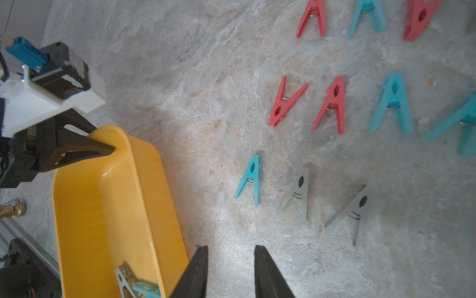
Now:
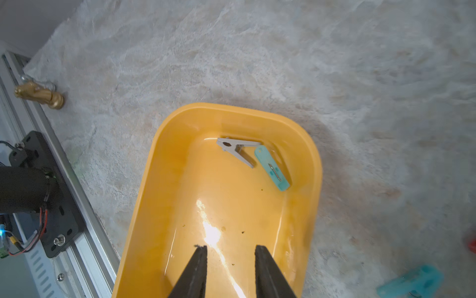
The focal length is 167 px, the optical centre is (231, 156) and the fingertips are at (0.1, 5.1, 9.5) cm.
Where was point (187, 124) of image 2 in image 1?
[76, 174]
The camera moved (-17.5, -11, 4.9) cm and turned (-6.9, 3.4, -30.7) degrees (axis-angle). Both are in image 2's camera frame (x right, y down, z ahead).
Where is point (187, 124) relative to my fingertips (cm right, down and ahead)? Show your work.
In image 1: (76, 174)
Lens distortion: small
Corrected for the turn = (76, 174) rotated by (6.9, -3.4, 30.7) degrees = (72, 64)
Parallax in x = 72 - 187 = -115 px
Pixels from centre = 72 - 231 = -159 px
Depth = (focal length * move right - pixels from centre * move ahead) / parallax = (167 * (-17.5) - (-159) * 4.9) / (-115) = (-2922.5 - (-779.1)) / (-115) = -2143.4 / (-115) = 18.6 cm
Right of the camera ~ -4.9 cm
Down from the camera ~ -3.4 cm
From the fingertips = (right, down, depth) - fingertips = (-4.9, -3.4, 18.6) - (0.1, 5.1, 9.5) = (-5.0, -8.5, 9.1) cm
Would the fingertips close on that exact spot? no
